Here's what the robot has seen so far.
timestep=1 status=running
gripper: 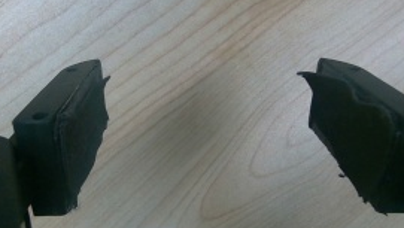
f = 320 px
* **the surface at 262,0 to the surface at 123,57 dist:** 6.9 centimeters
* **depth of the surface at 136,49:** 14.3 centimeters
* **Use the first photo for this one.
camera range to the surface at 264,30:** 14.7 centimeters
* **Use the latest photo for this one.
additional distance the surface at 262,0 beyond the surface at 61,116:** 7.3 centimeters
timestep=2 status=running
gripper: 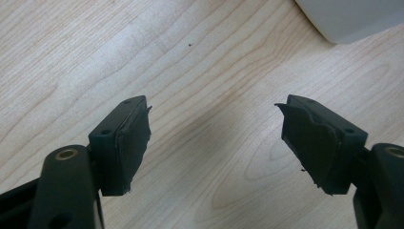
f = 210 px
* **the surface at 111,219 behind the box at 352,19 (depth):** 2.9 centimeters
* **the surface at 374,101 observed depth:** 14.5 centimeters
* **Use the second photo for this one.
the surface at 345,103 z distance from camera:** 14.4 centimeters
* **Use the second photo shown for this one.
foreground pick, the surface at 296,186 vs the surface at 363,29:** The surface at 363,29
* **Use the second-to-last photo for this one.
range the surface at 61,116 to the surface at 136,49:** 7.6 centimeters
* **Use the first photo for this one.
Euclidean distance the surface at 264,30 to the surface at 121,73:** 6.8 centimeters
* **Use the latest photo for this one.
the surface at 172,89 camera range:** 13.8 centimeters
